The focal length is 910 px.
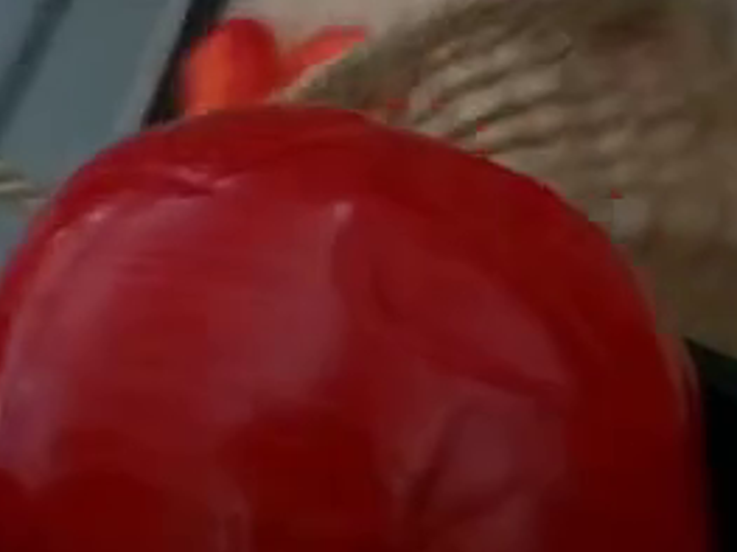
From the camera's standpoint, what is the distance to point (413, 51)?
1.104 feet

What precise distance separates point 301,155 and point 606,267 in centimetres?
2.9

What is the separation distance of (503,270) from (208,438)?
2.8 centimetres

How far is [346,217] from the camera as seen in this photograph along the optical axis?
0.246 feet

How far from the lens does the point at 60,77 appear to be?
2003mm

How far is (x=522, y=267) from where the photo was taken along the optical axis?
0.078 meters

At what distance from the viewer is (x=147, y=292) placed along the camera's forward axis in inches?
2.81

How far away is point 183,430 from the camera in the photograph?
0.069 metres

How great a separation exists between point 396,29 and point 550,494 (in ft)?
0.915

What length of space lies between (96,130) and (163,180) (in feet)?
6.355

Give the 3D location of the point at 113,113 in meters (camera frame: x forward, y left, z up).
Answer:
(1.913, 0.556, 0.354)

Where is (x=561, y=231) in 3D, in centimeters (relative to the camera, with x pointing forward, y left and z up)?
(8.4, -1.7, 0.4)

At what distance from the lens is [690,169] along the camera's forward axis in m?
0.394

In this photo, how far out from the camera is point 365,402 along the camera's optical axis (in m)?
0.070

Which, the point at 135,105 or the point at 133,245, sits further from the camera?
the point at 135,105

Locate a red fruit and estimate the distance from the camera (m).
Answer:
[320, 404], 0.070 m

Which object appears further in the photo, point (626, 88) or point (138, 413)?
point (626, 88)

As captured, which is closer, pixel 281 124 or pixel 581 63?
pixel 281 124
